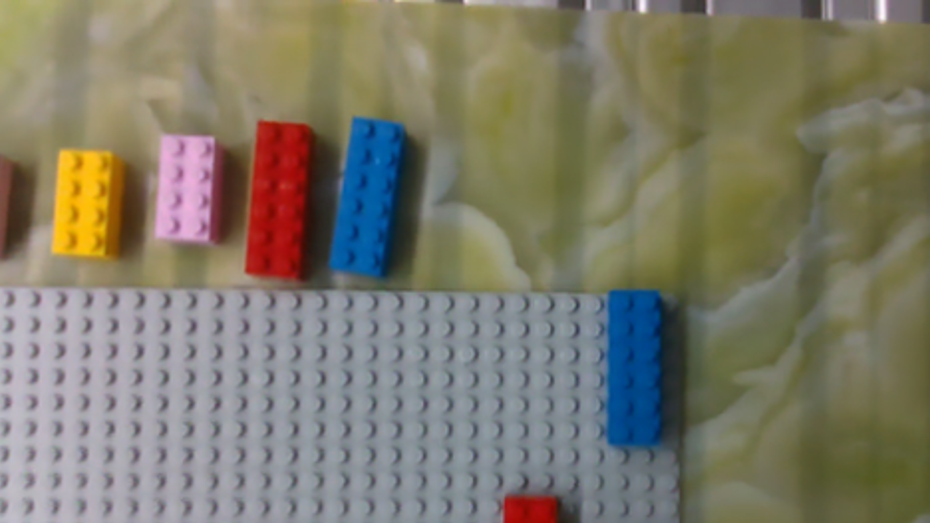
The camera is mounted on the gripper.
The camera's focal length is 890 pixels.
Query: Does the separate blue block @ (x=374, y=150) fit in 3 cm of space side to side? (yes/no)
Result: Yes
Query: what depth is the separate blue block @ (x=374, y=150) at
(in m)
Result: 0.277 m
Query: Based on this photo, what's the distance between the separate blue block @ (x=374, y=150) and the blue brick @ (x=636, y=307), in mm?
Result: 94 mm
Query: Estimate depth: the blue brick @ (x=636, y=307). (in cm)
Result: 27.7 cm
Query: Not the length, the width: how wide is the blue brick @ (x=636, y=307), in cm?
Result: 1.6 cm
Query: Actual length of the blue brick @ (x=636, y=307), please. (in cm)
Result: 4.7 cm
